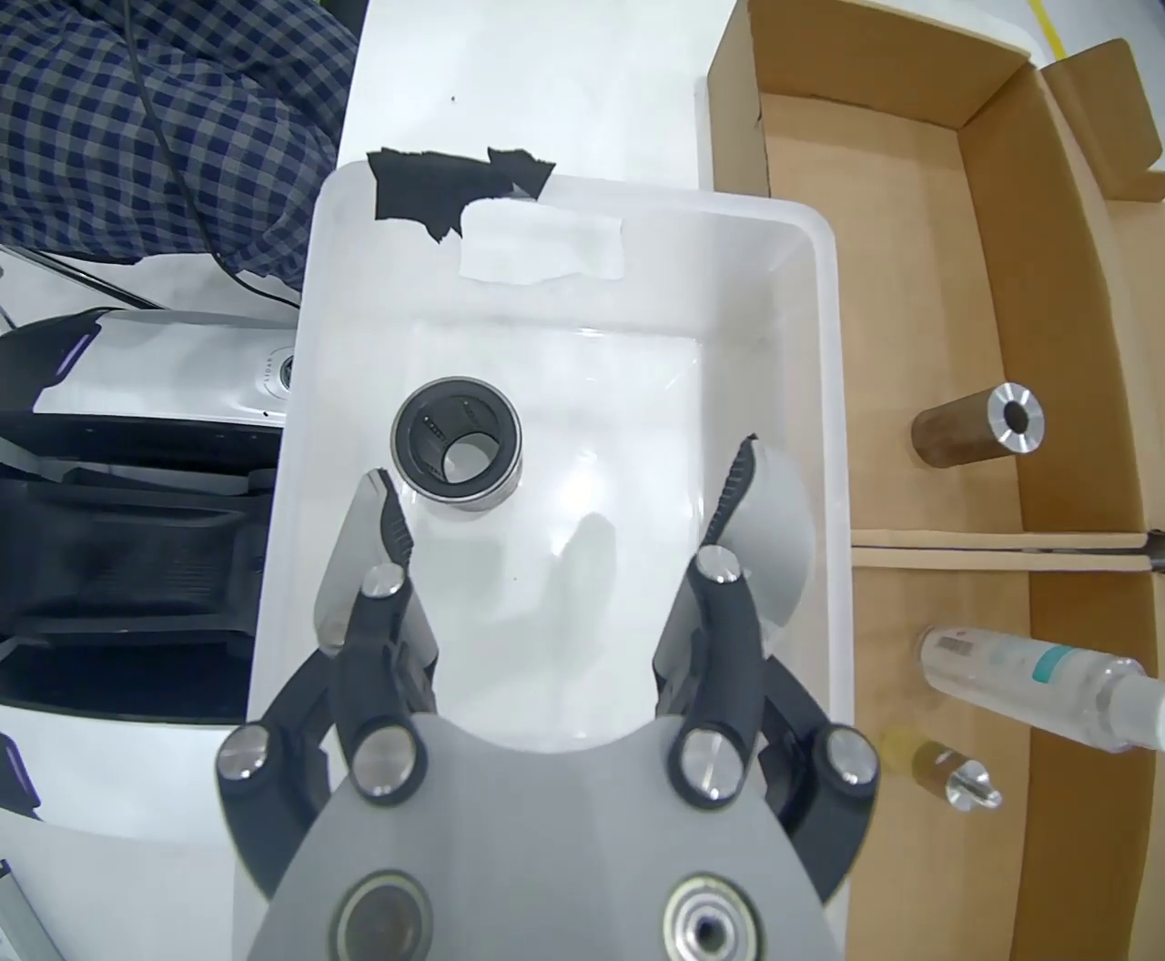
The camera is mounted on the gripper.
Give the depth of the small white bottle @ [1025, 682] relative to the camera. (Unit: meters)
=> 0.18 m or so.
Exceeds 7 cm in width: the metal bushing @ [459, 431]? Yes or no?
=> no
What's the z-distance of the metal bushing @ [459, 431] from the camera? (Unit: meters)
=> 0.21 m from the camera.
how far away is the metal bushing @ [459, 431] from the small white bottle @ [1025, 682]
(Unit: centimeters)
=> That's roughly 29 cm.
